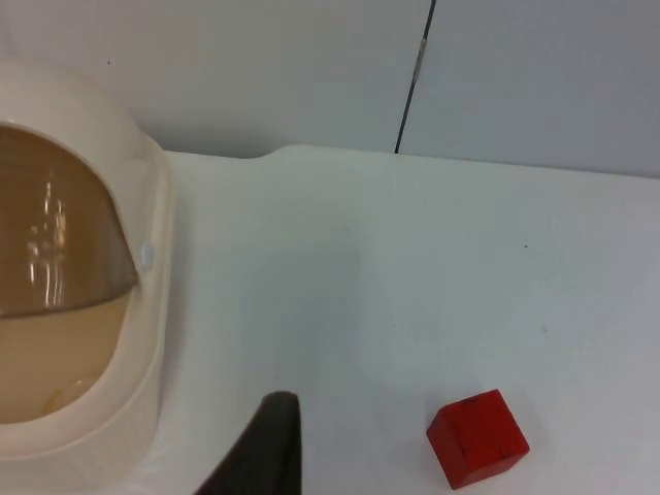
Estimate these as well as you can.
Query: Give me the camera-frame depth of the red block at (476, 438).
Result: Depth: 45 centimeters.
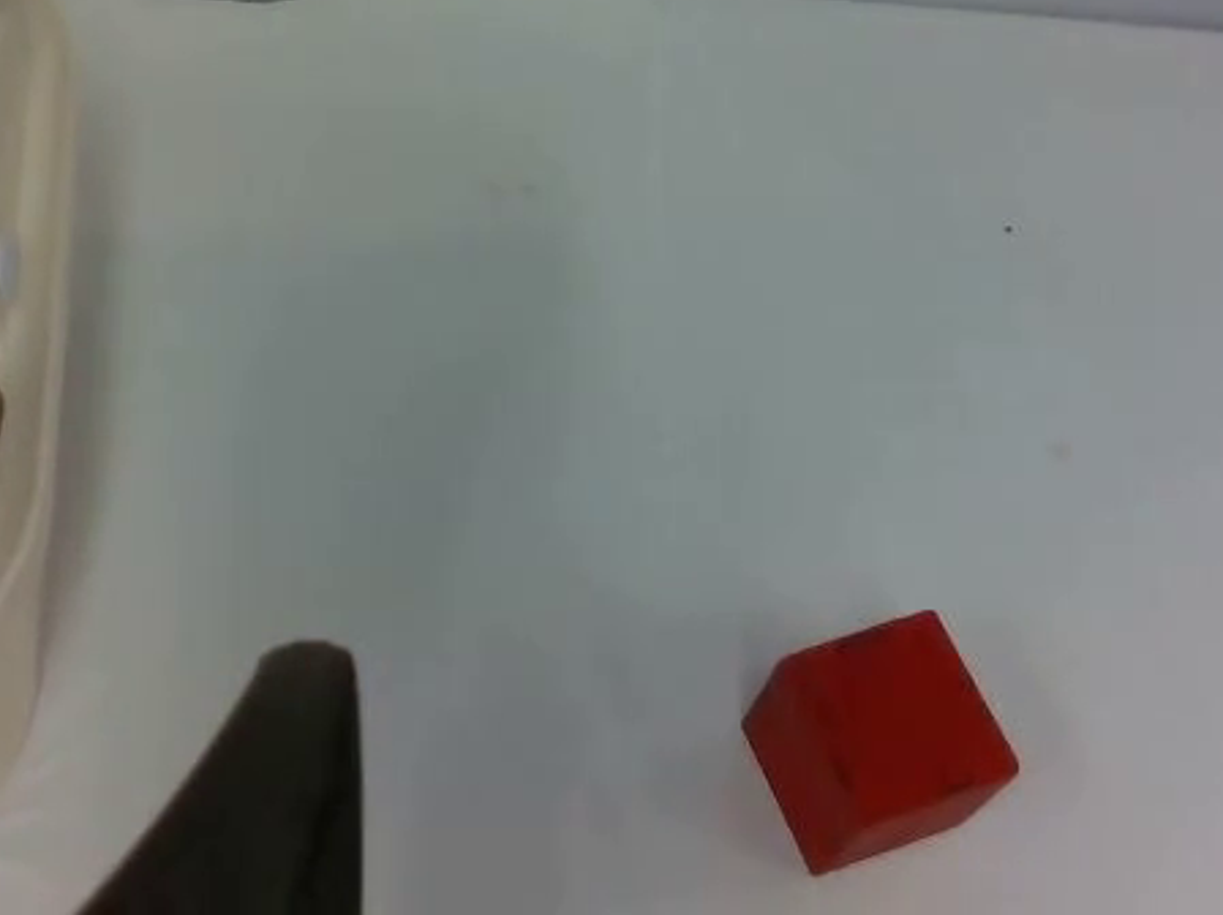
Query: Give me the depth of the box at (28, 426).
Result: Depth: 39 centimeters.
